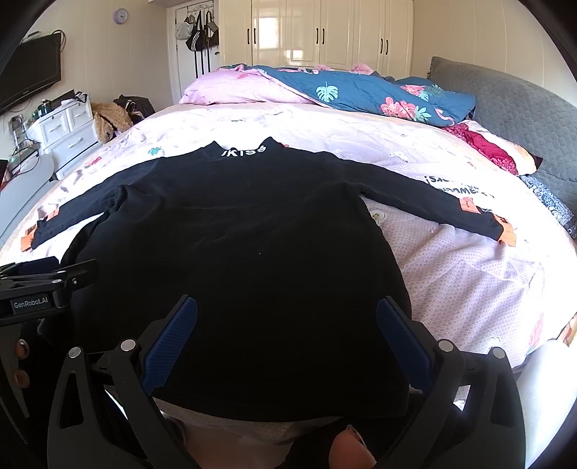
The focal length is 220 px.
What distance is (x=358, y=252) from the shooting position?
0.207m

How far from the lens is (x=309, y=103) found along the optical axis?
1.004 m

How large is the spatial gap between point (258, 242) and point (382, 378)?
0.173 meters

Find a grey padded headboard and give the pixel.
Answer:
[512, 108]

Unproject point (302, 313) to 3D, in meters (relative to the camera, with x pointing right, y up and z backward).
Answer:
(0.012, -0.060, -0.167)

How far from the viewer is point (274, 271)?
0.653 feet

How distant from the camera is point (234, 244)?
22.8 centimetres

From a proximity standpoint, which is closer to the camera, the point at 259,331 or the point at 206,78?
the point at 259,331

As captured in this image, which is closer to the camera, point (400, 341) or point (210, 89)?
point (400, 341)

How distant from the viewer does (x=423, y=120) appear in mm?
920

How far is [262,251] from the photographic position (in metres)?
0.219

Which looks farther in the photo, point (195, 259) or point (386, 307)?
point (195, 259)

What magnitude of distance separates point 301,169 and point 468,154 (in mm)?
793

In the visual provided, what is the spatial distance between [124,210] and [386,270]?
1.204 ft

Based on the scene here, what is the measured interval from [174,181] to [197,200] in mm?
95

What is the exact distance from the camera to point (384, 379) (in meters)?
0.121

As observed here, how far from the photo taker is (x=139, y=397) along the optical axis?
3.9 centimetres

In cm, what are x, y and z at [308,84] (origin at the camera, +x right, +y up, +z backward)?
(11.2, 78.9, -94.9)
